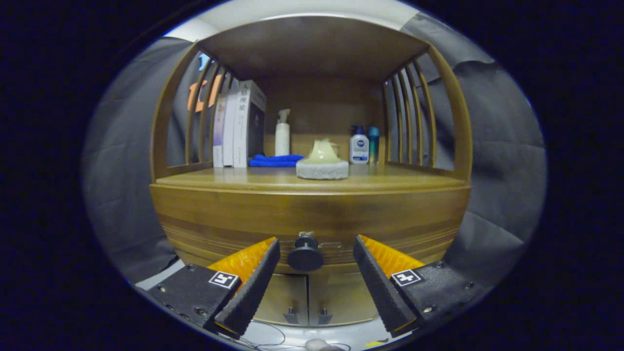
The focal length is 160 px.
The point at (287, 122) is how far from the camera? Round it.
~48 cm
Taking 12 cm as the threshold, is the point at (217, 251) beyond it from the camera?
Yes
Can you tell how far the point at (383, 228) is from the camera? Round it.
~17 cm
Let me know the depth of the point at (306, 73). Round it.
~42 cm
